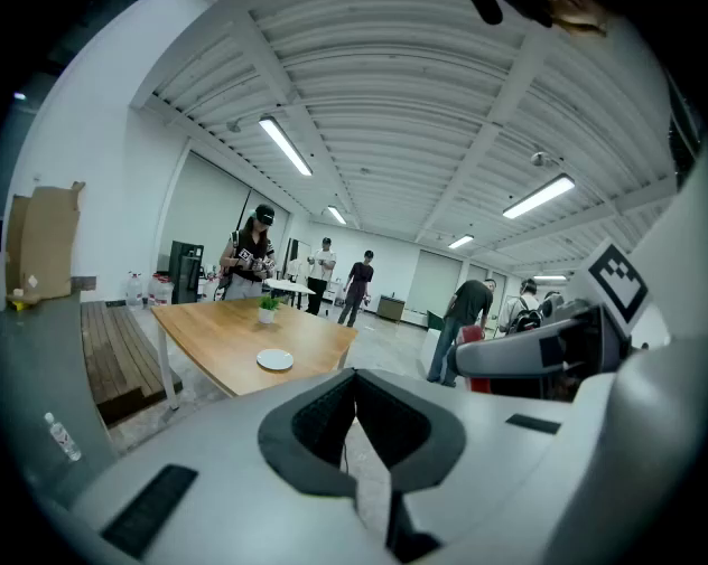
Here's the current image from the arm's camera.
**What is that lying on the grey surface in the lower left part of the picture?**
It is a clear plastic bottle with a label.

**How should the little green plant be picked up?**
Gently grip its white pot, keeping it upright.

**If you measured from the camera, would pixel (393,317) or the plate at (273,358) be closer?**
the plate at (273,358)

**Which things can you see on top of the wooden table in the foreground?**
A potted plant, a white dish

